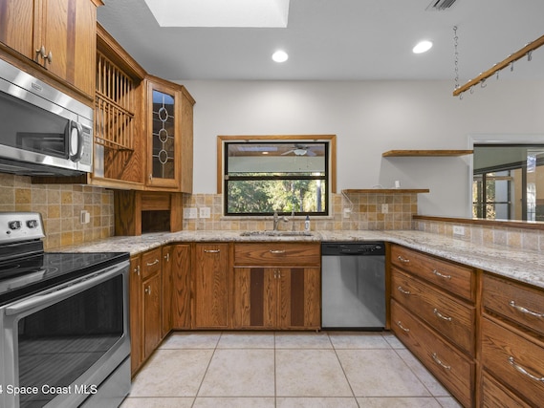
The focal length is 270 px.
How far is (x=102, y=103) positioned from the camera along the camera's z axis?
1.97 metres

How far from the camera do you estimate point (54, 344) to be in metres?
1.13

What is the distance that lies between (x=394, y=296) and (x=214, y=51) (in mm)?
2656

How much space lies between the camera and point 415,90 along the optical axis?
305cm

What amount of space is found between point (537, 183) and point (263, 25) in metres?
3.56

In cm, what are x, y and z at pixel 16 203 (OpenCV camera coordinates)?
(-148, -1, 160)

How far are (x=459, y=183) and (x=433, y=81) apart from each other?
118 cm

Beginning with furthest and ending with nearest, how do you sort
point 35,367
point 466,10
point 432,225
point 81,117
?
point 432,225, point 466,10, point 81,117, point 35,367

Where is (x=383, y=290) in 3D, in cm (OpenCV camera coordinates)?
(98, 76, 239)

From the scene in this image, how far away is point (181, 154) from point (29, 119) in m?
1.45

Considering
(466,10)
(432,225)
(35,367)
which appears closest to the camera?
(35,367)

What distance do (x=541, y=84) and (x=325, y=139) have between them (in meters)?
2.47

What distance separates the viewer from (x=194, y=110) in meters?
3.03

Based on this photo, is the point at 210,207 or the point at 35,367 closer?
the point at 35,367

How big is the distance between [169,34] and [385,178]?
2505mm

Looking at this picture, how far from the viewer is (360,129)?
120 inches

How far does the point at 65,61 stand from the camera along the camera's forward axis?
1.44m

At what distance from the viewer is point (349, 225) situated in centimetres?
304

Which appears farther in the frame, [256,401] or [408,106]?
[408,106]

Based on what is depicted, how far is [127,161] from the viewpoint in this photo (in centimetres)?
236

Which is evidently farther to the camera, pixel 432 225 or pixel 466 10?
pixel 432 225

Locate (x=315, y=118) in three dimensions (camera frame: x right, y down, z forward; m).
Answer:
(0.48, -0.94, 3.05)

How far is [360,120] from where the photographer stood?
3053 millimetres
